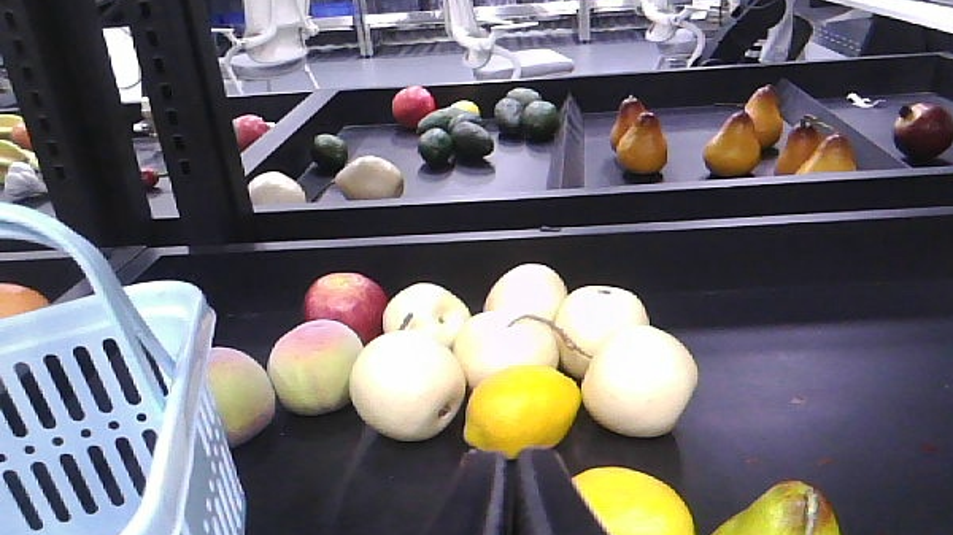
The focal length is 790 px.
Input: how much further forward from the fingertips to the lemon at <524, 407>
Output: I'd say 0.382 m.
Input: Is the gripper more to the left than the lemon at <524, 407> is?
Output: Yep
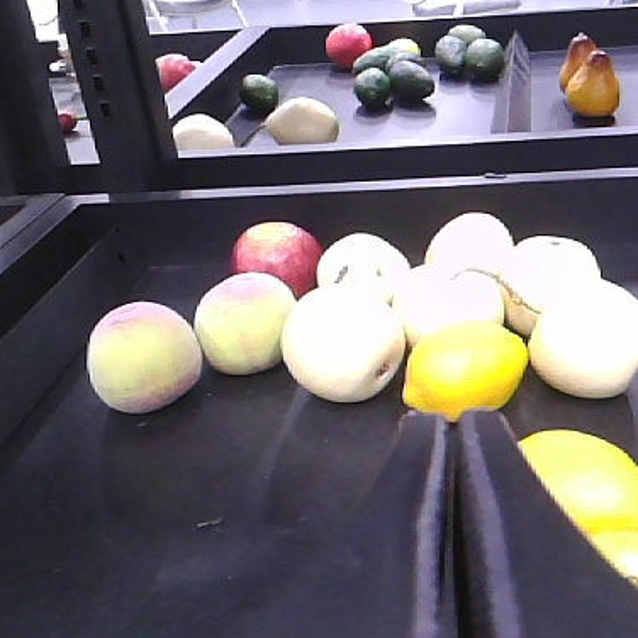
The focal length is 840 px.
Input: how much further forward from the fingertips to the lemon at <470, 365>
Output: I'd say 0.383 m.
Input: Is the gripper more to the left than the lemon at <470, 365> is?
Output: Yep
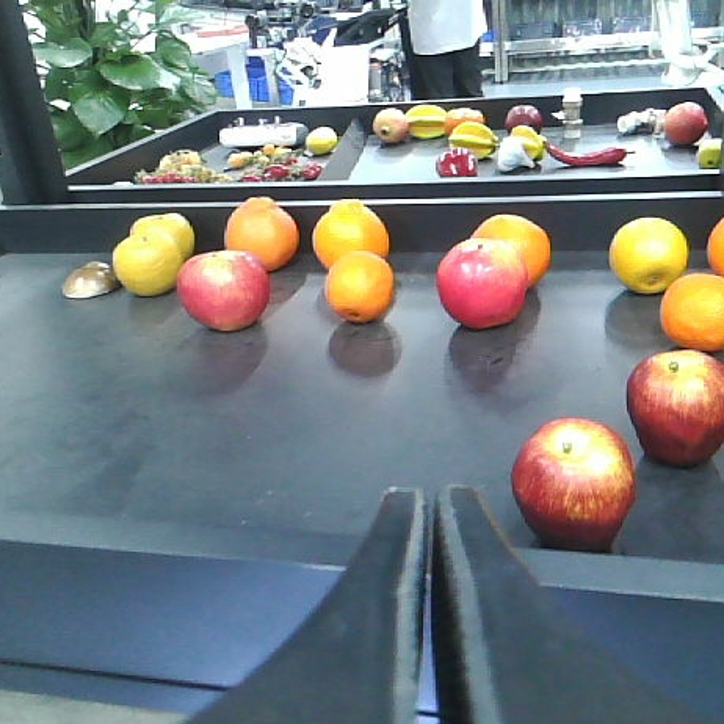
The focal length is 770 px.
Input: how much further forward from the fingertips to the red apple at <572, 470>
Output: I'd say 0.295 m.
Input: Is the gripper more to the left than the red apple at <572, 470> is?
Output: Yep
